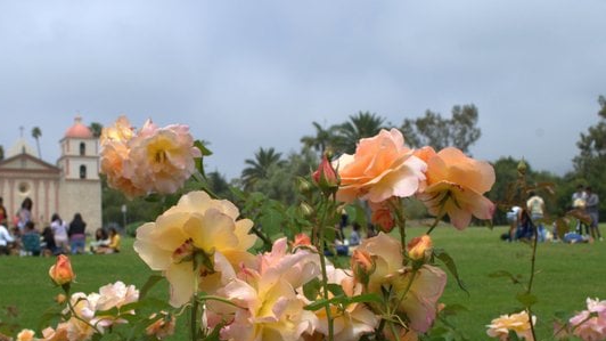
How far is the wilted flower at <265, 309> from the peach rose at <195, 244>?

~8.3 cm

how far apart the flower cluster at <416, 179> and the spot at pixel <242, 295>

~18.8 cm

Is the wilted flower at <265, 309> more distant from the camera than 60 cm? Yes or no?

Yes

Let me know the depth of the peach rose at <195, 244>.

~113.1 cm

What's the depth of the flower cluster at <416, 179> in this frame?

~115.3 cm

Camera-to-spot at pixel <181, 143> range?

~120.9 cm

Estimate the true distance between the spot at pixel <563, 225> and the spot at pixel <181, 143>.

~39.6 cm

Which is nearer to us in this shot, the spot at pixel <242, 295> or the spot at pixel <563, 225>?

The spot at pixel <242, 295>

